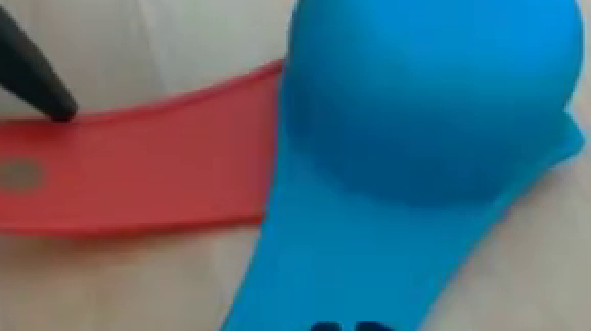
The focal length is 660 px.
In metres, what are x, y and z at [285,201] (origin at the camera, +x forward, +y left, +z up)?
(0.139, 0.002, -0.008)

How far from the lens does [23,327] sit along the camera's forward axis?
0.402 feet

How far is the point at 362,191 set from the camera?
13.8 centimetres

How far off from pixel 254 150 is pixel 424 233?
0.137 feet

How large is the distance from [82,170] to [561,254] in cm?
10.4

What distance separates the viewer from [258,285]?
0.421 ft

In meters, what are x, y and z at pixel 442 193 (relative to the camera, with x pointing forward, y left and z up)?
(0.136, -0.030, -0.006)

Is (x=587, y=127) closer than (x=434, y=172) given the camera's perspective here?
No

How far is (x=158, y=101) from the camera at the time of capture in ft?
0.519

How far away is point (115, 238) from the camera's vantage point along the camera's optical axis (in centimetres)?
13.6

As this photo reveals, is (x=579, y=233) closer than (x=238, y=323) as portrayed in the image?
No

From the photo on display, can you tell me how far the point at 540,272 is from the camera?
139 mm

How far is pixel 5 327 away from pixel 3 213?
0.079 feet

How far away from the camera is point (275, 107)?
0.156m

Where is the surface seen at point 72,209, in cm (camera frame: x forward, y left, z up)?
(13.6, 4.6, -0.9)

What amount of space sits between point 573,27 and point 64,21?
0.120m

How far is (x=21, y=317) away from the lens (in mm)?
124

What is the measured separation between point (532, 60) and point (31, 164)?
103 mm

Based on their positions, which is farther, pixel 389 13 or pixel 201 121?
pixel 201 121

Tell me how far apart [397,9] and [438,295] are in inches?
2.20

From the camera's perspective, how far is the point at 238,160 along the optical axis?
0.148 m
